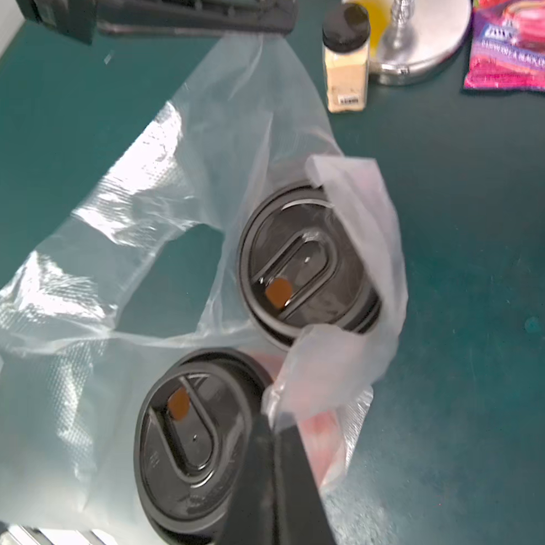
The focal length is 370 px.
Measure the width of the black lid @ [346, 24] from the image. Roughly is fine.
Answer:
4 cm
For this image, determine the depth of the black lid @ [346, 24]. Roughly is fine.
Answer:
33 cm
